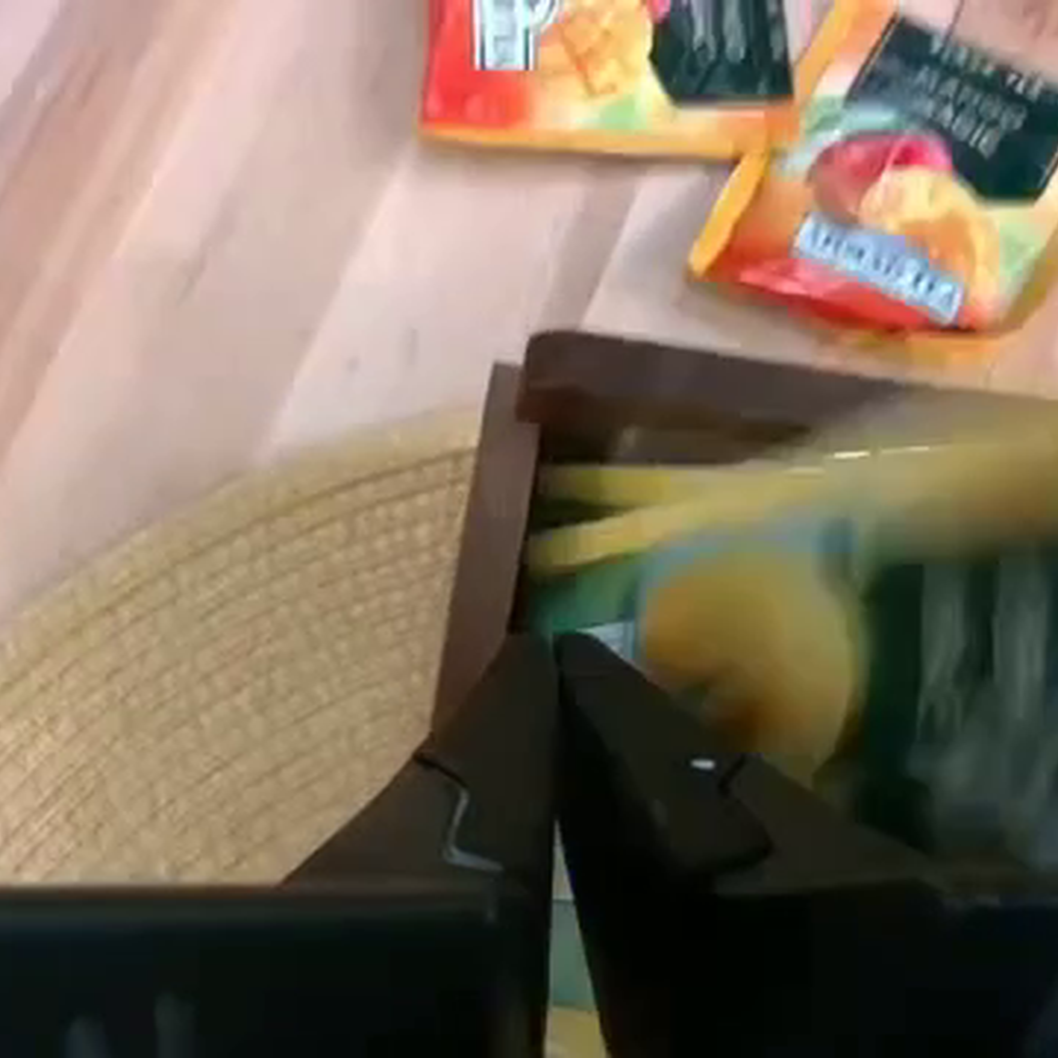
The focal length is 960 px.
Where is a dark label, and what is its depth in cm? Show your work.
Location: (1006, 119)
Endpoints: (872, 51), (1056, 162)
Apparent size = √((1056 - 872)² + (162 - 51)²) = 215 px
True size ≈ 4.3 cm
Distance from the camera = focal length · true size / apparent size = 960 · 4.3 / 215 = 19.2 cm
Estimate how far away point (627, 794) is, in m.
0.074
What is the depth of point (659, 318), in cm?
18.2
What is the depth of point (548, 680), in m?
0.091
